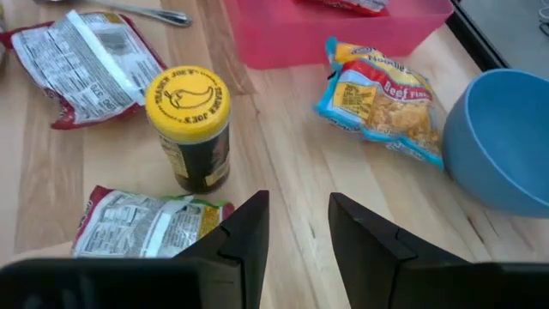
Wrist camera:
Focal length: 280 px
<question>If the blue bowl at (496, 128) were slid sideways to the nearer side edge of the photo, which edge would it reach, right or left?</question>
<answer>right</answer>
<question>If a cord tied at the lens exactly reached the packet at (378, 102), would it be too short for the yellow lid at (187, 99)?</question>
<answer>no</answer>
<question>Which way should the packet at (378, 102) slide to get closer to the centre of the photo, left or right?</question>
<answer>left</answer>
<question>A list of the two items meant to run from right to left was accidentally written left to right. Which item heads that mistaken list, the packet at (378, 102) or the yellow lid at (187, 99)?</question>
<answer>the yellow lid</answer>
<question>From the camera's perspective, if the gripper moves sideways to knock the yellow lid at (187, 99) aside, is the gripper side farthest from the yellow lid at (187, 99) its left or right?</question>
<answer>right</answer>
